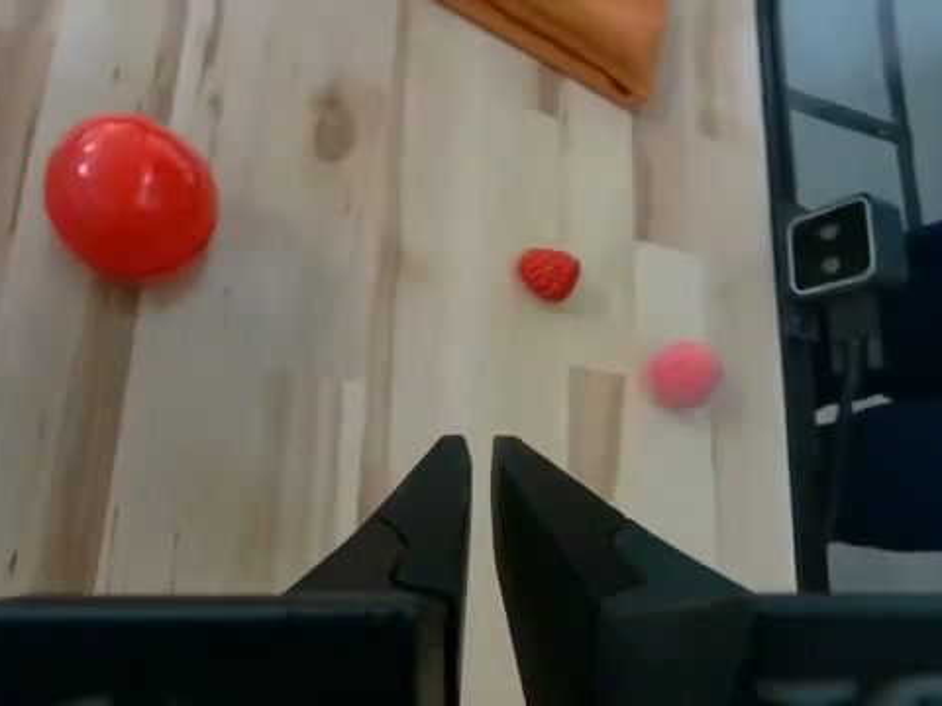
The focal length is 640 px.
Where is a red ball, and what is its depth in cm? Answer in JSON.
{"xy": [128, 183], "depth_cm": 20.2}
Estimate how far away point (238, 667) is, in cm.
3.5
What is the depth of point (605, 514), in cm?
7.6
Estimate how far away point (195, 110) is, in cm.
25.2
